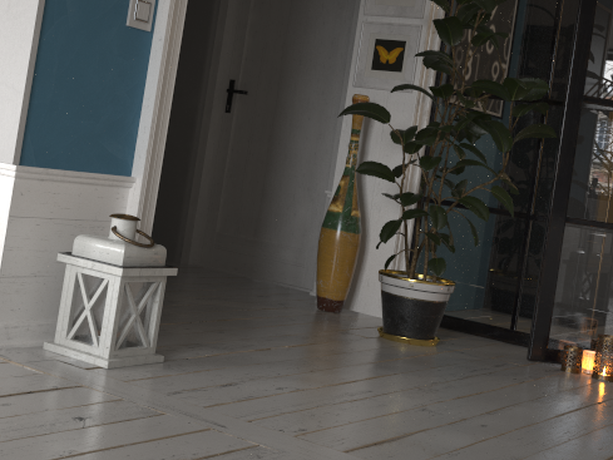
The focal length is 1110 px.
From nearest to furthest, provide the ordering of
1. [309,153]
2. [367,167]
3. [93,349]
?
[93,349] → [367,167] → [309,153]

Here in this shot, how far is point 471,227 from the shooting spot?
525 centimetres

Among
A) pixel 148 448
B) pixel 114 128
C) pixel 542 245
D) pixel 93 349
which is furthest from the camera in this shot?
pixel 542 245

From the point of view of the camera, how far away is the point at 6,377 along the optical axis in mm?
3237

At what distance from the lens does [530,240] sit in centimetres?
556

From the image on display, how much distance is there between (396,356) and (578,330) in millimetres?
966

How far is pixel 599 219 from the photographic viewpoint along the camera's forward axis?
5094 millimetres

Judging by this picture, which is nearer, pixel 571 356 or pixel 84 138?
pixel 84 138

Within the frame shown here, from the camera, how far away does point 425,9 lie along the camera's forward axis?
5723mm

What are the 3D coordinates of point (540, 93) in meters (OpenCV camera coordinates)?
(1.11, -0.65, 5.24)

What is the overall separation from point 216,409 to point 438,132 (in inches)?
90.6

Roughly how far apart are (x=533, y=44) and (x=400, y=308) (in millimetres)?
1563

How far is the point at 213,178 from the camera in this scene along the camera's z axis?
687 cm

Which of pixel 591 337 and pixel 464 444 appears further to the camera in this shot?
pixel 591 337

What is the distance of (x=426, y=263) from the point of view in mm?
5156

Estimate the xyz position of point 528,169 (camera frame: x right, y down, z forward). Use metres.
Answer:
(1.11, -0.30, 5.57)

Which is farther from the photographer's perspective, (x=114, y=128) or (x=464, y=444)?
(x=114, y=128)

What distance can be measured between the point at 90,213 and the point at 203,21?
318cm

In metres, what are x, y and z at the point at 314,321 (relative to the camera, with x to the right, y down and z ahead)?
(0.03, 0.43, 5.31)

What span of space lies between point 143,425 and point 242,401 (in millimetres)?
519

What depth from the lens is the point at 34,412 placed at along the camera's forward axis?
292 centimetres

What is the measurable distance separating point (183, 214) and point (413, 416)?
3510 millimetres

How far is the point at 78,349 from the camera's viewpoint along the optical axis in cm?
367
